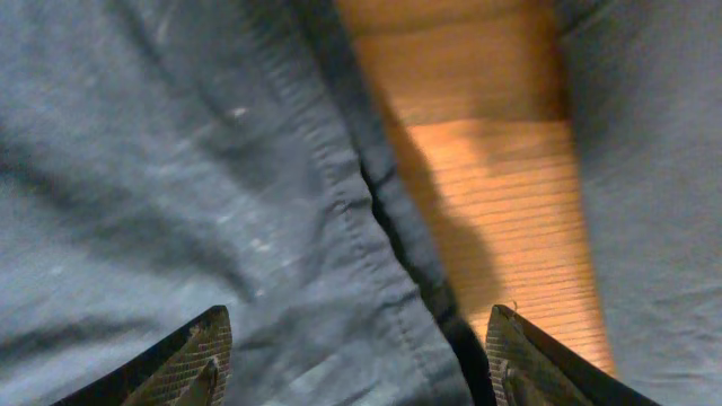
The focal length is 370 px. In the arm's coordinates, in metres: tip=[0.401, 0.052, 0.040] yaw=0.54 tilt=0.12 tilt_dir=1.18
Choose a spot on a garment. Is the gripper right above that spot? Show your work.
Garment: pixel (201, 191)
Going straight down, the gripper lands at: (345, 242)
Offset right in the image ≈ -0.054 m
Offset up in the image ≈ 0.021 m
Image right, in the arm's axes = (cos(yaw), sin(yaw)) = (cos(0.54), sin(0.54)) = (0.858, 0.514)
Image up, in the arm's axes = (-sin(yaw), cos(yaw)) = (-0.514, 0.858)
Move = offset right × image right + offset up × image up = -0.054 × (0.858, 0.514) + 0.021 × (-0.514, 0.858) = (-0.057, -0.010) m
Goal = tip + move = (0.401, 0.052) + (-0.057, -0.010) = (0.344, 0.042) m
Length of the move = √((-0.057)² + (-0.010)²) = 0.058 m
Lined up (within 0.02 m)? 0.058 ≥ 0.02, so no
